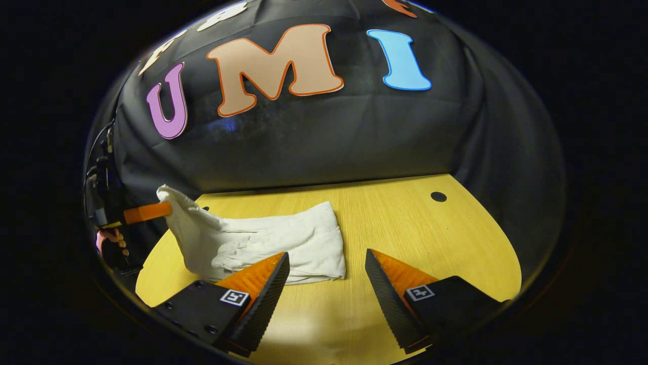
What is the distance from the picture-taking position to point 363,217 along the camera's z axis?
42.5 cm

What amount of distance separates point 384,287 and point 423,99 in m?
0.528

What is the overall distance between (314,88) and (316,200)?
0.390 meters

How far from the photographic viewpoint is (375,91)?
14.40 inches

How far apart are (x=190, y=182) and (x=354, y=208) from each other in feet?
2.282

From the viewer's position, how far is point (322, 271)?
0.878ft

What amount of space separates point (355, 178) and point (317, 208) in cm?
22.0

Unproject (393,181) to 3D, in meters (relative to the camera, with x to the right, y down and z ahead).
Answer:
(0.250, -0.023, 0.553)

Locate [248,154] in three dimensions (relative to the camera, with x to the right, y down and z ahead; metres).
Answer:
(-0.252, -0.122, 0.487)

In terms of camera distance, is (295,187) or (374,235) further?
(295,187)

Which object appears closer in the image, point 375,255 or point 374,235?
point 375,255

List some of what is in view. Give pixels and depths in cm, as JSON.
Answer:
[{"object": "white trousers", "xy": [273, 243], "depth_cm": 34.9}, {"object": "yellow wooden table", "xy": [405, 223], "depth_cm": 37.6}]

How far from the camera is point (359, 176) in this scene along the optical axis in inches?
21.75

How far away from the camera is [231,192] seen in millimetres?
635

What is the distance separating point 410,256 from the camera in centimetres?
28.4

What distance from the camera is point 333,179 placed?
0.564 m

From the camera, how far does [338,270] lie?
0.869 ft
